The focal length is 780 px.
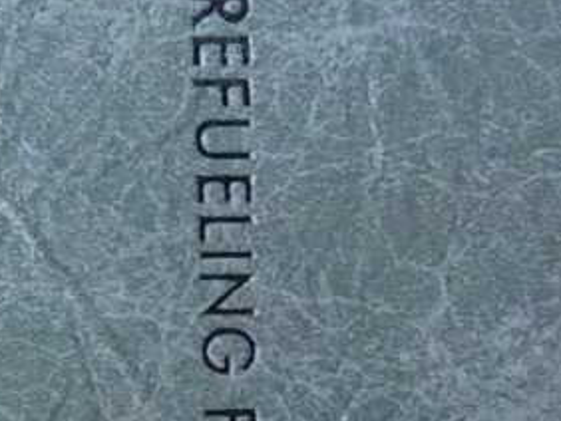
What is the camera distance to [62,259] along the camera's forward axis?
0.067 meters

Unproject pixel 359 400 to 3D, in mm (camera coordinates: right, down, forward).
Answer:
(7, 17, 70)

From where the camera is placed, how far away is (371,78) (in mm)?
69

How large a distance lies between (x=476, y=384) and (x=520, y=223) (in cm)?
1.5

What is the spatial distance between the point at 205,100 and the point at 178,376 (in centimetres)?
2.4

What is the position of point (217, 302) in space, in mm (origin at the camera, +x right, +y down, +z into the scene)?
(-6, 8, 69)

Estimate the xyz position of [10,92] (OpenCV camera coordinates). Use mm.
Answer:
(-23, -10, 66)

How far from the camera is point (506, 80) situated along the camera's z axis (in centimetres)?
7.0

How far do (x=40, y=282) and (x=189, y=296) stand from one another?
0.043 ft

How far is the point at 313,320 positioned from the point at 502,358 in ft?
0.059

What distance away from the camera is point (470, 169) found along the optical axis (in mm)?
70

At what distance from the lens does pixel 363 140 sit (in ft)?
0.228

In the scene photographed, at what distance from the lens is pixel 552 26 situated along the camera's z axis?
0.231 feet

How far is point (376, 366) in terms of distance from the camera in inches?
2.76

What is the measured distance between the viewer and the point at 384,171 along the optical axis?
0.070 metres

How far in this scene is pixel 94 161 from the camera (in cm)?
6.7
